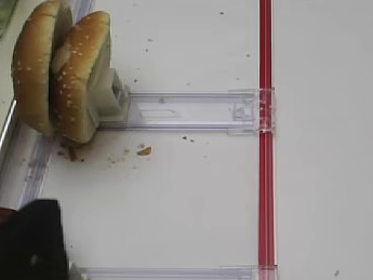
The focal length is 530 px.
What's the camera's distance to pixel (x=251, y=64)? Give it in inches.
~17 inches
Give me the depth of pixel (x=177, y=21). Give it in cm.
~47 centimeters
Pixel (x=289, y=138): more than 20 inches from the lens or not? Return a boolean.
false
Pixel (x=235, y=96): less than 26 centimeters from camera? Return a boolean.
false
